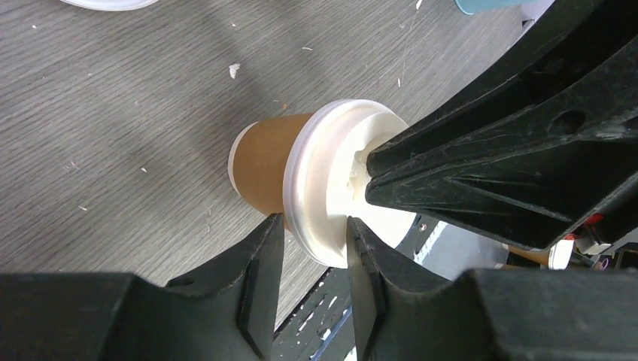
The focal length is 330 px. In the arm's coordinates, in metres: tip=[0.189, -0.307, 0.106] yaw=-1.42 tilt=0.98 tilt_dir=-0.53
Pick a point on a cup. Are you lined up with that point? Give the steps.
Cup: at (298, 172)
Spot straight below the gripper: (313, 221)
Error right in the picture ≈ -0.009 m
Error up in the picture ≈ 0.024 m
Picture right, in the arm's axes = (cos(yaw), sin(yaw)) = (cos(-1.42), sin(-1.42)) = (0.150, -0.989)
Picture up, in the arm's axes = (-sin(yaw), cos(yaw)) = (0.989, 0.150)
Move = error right × picture right + error up × picture up = -0.009 × (0.150, -0.989) + 0.024 × (0.989, 0.150) = (0.022, 0.013) m
New position = tip + move = (0.189, -0.307) + (0.022, 0.013) = (0.211, -0.294) m
Length of the move = √(0.022² + 0.013²) = 0.026 m
Lined up (within 0.02 m)? 0.026 ≥ 0.02, so no
